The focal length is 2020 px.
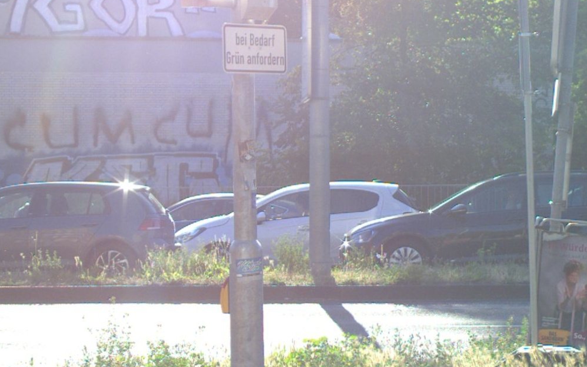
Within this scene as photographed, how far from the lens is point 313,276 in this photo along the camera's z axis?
23.9 meters

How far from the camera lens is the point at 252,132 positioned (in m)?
51.2

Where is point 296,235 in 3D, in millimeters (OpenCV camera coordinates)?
(51, 762, 29681)

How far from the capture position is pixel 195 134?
1999 inches

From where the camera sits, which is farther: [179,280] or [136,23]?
[136,23]

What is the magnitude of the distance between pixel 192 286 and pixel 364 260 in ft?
9.24

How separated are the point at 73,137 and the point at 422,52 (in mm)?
12083

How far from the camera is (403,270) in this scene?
23.7 m

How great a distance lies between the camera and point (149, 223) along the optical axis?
26246 mm

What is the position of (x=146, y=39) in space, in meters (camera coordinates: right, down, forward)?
(-3.69, -3.60, 50.56)

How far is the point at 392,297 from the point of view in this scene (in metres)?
22.7

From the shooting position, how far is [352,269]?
24229mm

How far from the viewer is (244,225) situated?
1172 inches

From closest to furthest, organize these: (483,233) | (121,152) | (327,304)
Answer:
(327,304), (483,233), (121,152)

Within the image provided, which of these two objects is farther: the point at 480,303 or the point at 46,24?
the point at 46,24

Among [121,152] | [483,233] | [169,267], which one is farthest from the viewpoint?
[121,152]

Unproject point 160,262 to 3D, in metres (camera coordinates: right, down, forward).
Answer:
(-1.73, 1.02, 26.20)

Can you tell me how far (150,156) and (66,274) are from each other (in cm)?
2621

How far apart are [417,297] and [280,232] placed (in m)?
7.16

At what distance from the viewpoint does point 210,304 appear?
874 inches

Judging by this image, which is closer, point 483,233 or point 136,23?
point 483,233

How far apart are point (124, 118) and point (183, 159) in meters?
1.80

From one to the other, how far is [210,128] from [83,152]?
330 centimetres
